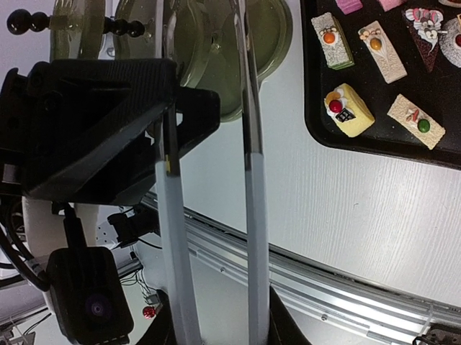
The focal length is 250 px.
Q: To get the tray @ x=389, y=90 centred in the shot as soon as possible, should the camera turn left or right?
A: right
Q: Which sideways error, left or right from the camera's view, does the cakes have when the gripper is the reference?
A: right
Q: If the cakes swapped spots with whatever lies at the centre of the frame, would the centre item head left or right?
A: right
